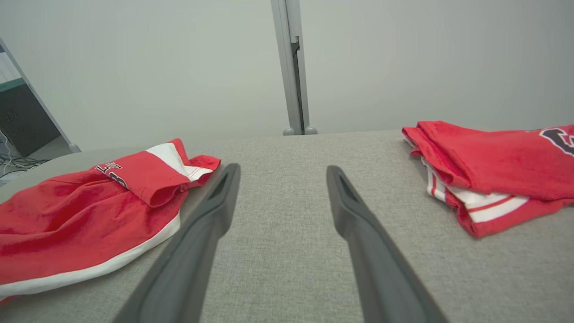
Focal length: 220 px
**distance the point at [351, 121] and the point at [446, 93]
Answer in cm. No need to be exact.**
The distance is about 25cm.

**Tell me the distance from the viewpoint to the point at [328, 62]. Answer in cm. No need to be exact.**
It's 58cm away.

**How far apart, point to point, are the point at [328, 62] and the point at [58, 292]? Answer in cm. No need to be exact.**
Straight line: 64cm.

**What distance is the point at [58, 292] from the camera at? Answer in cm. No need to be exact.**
Maybe 19cm.

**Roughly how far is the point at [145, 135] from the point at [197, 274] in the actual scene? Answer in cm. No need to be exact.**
Just about 92cm.

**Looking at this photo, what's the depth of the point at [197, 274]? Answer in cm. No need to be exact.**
The camera is 6cm from the point at [197, 274].

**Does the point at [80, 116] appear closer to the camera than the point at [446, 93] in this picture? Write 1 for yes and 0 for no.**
0

